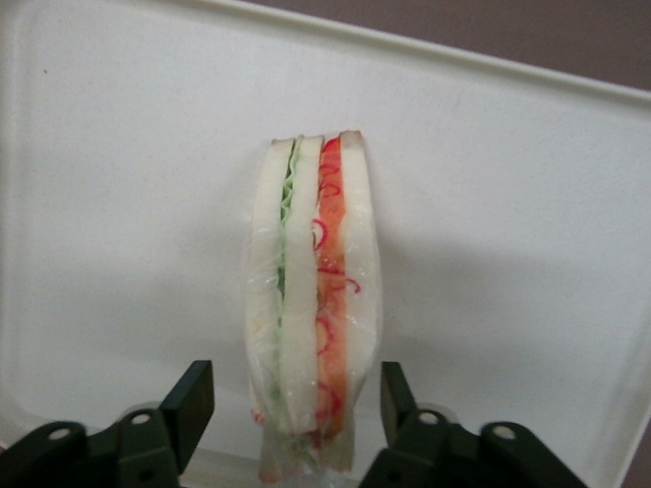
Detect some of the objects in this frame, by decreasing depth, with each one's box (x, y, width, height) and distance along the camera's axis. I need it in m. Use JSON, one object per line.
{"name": "white plastic tray", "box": [0, 0, 651, 488], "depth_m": 0.206}
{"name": "wrapped sandwich", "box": [246, 131, 134, 352], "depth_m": 0.147}

